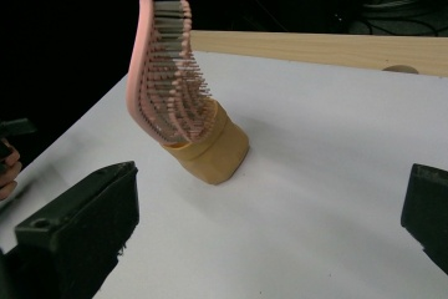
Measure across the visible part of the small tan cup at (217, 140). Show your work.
Actual span ≈ 7.4 cm
Edge pixels: (187, 169), (235, 125)
Span in the image = √((235 - 187)² + (169 - 125)²) = 65 px
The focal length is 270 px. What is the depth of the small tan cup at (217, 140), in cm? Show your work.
Distance from the camera = focal length × actual span / span in the image = 270 × 7.4 / 65 = 30.7 cm
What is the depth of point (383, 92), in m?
0.312
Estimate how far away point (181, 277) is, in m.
0.272
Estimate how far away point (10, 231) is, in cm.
43.8
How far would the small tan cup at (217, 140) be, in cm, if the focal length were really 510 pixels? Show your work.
Distance from the camera = focal length × actual span / span in the image = 510 × 7.4 / 65 = 58.1 cm
